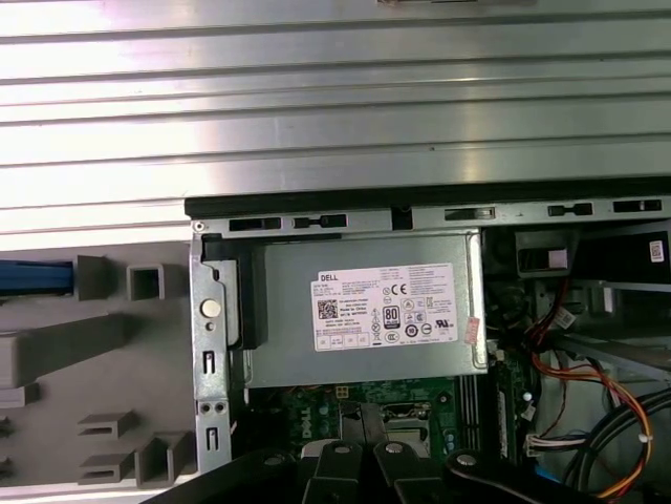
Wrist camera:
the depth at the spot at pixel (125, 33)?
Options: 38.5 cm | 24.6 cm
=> 38.5 cm
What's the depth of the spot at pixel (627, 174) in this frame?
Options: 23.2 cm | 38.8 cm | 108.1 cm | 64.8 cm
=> 38.8 cm
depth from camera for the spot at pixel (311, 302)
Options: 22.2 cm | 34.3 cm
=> 22.2 cm
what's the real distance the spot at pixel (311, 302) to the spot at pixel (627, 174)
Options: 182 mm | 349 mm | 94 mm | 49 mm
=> 349 mm
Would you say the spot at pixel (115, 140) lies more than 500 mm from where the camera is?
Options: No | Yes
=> No
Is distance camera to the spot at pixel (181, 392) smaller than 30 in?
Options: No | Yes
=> Yes
